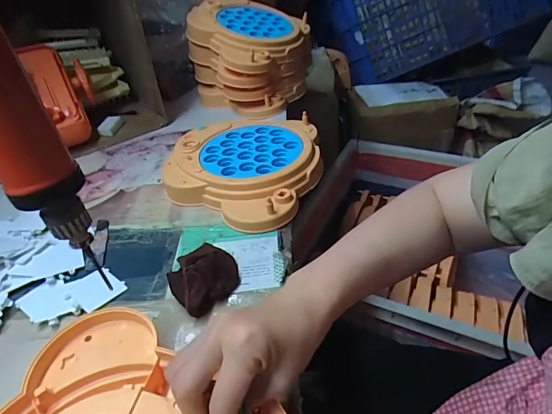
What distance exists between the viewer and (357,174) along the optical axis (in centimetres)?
118.9

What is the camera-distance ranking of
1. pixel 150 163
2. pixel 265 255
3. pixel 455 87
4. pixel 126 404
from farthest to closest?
pixel 455 87 > pixel 150 163 > pixel 265 255 > pixel 126 404

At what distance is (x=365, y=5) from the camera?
4.490ft

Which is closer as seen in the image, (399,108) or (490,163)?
(490,163)

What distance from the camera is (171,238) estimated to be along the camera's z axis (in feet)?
1.632

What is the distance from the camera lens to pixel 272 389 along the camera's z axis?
24.8 centimetres

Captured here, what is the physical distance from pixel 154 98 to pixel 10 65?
1.976 ft

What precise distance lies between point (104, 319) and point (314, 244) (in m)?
0.744

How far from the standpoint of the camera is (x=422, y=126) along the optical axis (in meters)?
1.258

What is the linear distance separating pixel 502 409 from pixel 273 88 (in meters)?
0.649

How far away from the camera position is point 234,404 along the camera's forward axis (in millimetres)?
228

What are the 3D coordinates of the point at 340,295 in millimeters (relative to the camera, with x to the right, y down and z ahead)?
(53, 73, 296)

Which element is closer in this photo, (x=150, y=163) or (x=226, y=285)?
(x=226, y=285)

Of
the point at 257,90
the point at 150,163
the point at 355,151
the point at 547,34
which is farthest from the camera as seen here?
the point at 547,34

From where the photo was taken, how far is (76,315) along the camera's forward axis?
1.341ft

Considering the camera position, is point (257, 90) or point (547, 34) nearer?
point (257, 90)

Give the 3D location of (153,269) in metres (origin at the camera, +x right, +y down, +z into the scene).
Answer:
(-0.154, 0.078, 0.455)

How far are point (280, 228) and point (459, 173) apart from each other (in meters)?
0.225

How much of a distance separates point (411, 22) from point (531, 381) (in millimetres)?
1468

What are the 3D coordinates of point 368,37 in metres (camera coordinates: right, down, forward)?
(0.370, -0.677, 1.435)

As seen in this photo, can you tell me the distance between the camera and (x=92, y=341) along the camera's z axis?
1.152ft

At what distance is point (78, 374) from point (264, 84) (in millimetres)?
598

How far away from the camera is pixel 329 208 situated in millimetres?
1102
